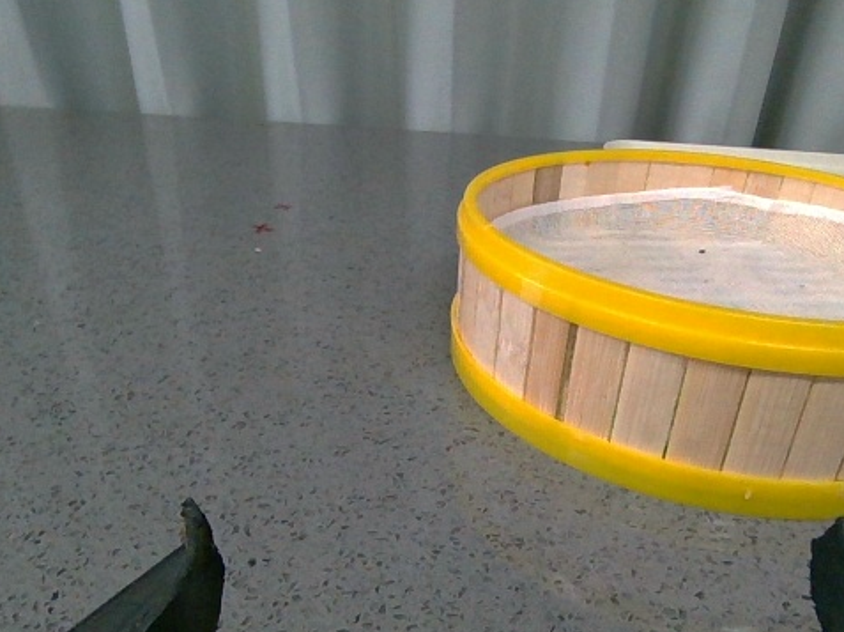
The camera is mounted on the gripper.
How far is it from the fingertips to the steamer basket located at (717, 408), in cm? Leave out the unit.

13.3

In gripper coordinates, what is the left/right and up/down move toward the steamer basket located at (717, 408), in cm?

7.3 to the right / 3.6 down

